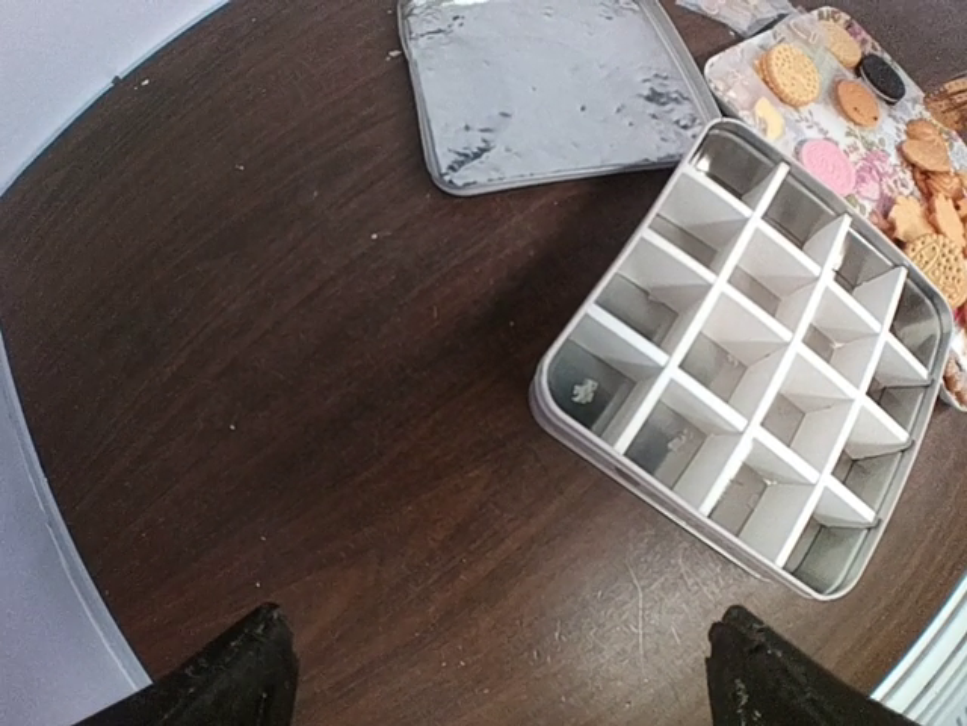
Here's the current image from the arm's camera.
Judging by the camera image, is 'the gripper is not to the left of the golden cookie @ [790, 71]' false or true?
false
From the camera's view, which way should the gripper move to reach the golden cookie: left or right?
right
